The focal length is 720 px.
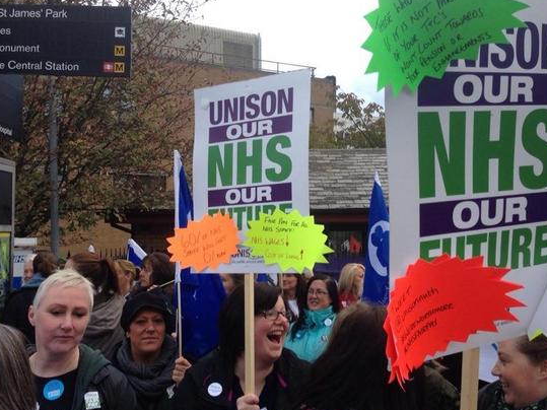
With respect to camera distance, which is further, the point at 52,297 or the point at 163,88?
the point at 163,88

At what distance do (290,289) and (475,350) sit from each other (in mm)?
4959

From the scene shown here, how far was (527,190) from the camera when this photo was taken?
227cm

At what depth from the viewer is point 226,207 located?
158 inches

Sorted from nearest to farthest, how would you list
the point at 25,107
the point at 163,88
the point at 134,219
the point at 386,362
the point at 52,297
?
the point at 386,362, the point at 52,297, the point at 25,107, the point at 163,88, the point at 134,219

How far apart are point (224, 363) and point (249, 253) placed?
66cm

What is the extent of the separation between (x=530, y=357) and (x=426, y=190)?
867mm

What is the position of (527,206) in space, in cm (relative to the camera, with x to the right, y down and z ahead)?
(80, 0, 228)

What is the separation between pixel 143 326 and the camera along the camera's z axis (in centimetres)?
399

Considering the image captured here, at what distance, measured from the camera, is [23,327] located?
532 cm

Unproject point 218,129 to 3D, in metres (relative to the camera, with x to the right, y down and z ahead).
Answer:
(-0.32, -0.44, 4.15)

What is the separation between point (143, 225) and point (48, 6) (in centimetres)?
1354

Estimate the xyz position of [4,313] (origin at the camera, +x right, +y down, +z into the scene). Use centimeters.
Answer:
(-201, 81, 533)

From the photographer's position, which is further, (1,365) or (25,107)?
(25,107)

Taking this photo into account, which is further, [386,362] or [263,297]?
[263,297]

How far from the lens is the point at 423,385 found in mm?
2717

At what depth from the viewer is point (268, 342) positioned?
3572mm

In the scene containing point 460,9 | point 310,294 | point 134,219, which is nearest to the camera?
point 460,9

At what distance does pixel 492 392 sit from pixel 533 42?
54.7 inches

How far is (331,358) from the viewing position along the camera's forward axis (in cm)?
259

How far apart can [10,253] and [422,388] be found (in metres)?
4.06

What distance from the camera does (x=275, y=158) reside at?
12.7 ft

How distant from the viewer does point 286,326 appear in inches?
146
